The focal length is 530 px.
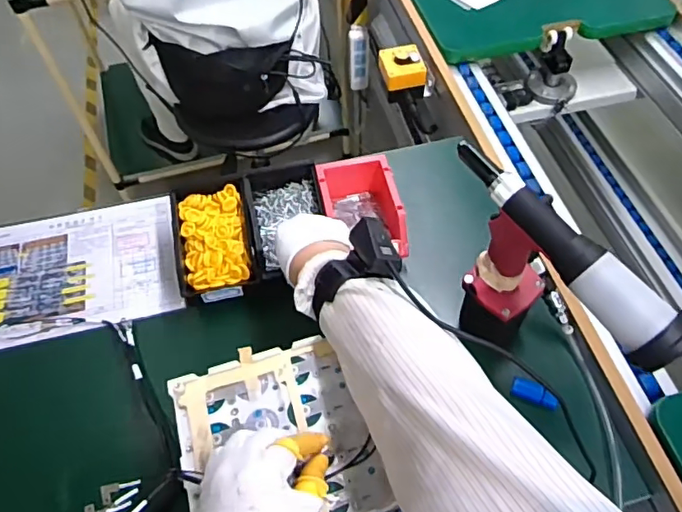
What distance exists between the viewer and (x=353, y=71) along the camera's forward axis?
1.497 meters

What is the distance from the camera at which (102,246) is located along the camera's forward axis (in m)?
0.805

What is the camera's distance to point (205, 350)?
2.275 feet

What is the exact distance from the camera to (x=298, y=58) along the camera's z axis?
3.767ft

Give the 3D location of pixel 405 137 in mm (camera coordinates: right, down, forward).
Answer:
(166, -301, 1364)

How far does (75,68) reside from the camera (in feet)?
6.742

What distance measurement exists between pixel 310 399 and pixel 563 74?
2.932 feet

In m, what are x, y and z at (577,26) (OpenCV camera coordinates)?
(0.461, -0.444, 1.025)

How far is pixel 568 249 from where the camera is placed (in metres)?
0.499

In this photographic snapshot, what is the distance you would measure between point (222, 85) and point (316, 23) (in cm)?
25.7

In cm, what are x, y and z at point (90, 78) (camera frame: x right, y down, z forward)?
(-98.8, -70.0, 217.1)

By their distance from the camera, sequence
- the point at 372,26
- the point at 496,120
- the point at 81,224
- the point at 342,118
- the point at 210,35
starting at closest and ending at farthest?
the point at 81,224
the point at 496,120
the point at 210,35
the point at 372,26
the point at 342,118

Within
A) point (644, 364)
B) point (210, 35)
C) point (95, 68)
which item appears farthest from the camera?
point (95, 68)

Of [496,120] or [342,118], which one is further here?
[342,118]

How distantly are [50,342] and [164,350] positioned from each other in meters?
0.144

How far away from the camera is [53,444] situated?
2.075 feet

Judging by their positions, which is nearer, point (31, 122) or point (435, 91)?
point (435, 91)

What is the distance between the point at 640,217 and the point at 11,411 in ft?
4.169

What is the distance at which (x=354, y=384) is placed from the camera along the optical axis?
0.453 meters

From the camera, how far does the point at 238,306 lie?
0.727 metres

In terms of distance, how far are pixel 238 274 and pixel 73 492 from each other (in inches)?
12.31

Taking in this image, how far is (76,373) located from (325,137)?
1.320 metres
